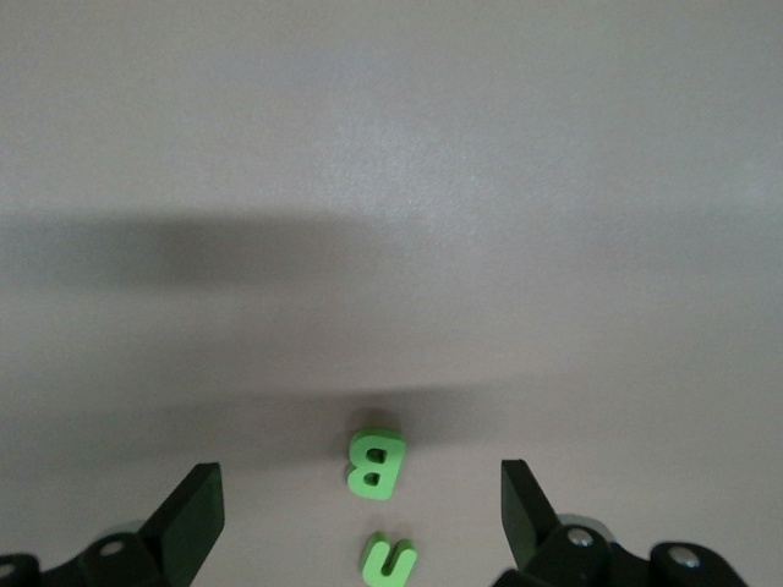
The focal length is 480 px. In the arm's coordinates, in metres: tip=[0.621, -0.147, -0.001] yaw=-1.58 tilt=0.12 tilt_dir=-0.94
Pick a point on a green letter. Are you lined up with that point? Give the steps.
Green letter: at (376, 453)
Where the gripper would land: (362, 461)
Gap right in the image ≈ 0.006 m
Gap up in the image ≈ 0.001 m
Image right, in the arm's axes = (cos(yaw), sin(yaw)) = (cos(-1.58), sin(-1.58)) = (-0.009, -1.000)
Image up, in the arm's axes = (-sin(yaw), cos(yaw)) = (1.000, -0.009)
Move = gap right * image right + gap up * image up = 0.006 * (-0.009, -1.000) + 0.001 * (1.000, -0.009) = (0.001, -0.006) m
Goal = tip + move = (0.621, -0.147) + (0.001, -0.006) = (0.622, -0.153) m
Length of the move = sqrt(0.001^2 + (-0.006)^2) = 0.006 m
Lined up (within 0.02 m)? 0.006 < 0.02, so yes
